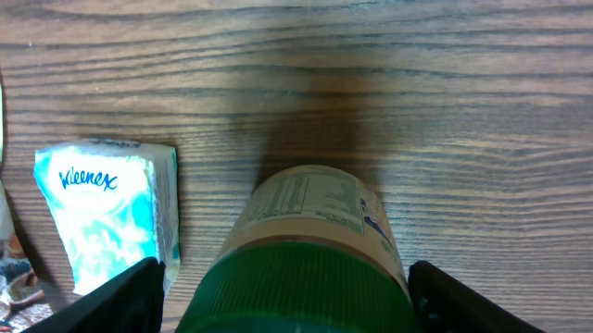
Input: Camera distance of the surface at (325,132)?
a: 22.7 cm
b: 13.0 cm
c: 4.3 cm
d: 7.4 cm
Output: b
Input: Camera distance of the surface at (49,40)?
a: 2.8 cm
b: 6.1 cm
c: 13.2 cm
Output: c
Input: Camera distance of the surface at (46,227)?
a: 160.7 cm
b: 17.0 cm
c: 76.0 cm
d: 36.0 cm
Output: b
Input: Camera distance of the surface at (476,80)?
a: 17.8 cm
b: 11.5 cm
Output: b
